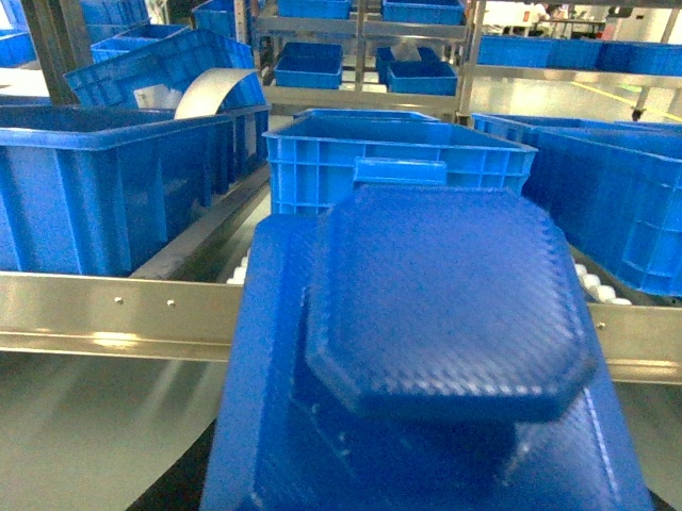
Along the viewing direction, how far away is the surface at [286, 405] (metres)? Roughly is fine.
Answer:
0.08
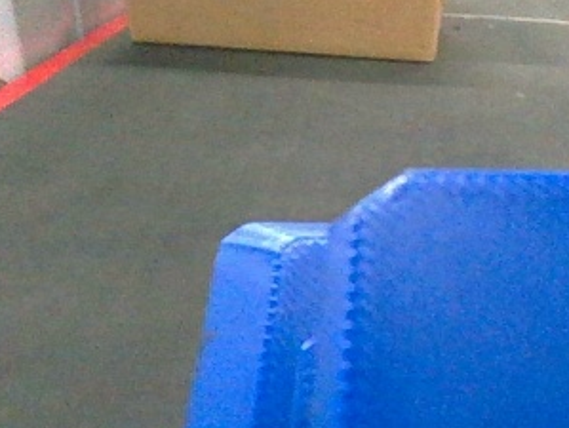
Along the viewing direction, how far away is the surface at [67, 196] (metres)? Roughly is fine.
Answer:
0.74
